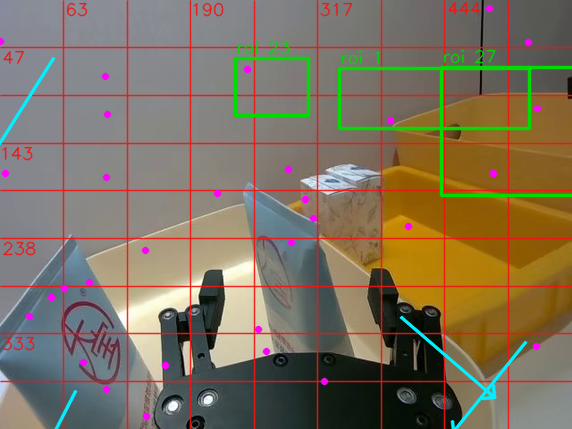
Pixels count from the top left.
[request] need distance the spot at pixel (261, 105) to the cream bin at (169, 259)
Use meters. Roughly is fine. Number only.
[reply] 0.21
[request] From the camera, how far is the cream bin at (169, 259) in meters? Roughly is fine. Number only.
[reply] 0.40
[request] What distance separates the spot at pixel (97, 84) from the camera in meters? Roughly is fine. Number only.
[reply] 0.33
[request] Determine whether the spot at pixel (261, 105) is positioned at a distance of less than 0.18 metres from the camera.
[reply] no
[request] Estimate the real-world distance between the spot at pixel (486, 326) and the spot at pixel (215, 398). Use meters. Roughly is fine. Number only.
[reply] 0.20
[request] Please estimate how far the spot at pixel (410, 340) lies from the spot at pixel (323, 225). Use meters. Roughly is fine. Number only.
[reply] 0.22
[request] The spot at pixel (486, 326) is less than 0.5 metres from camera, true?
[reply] yes
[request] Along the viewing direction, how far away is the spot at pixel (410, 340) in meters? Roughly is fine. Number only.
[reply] 0.14
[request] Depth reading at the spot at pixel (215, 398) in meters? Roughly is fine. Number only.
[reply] 0.11
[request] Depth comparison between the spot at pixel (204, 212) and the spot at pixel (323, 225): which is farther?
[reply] spot at pixel (204, 212)
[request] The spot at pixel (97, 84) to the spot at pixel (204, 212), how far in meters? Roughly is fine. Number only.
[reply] 0.17
